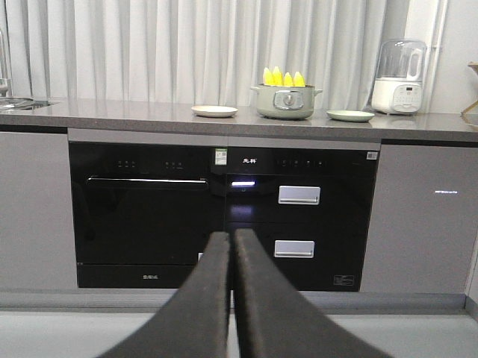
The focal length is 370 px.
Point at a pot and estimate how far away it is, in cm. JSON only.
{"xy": [284, 102], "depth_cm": 145.4}
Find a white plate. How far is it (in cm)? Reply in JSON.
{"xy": [206, 111], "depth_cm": 147.5}
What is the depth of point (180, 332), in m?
0.065
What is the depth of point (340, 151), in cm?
142.4
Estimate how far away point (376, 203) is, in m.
1.482
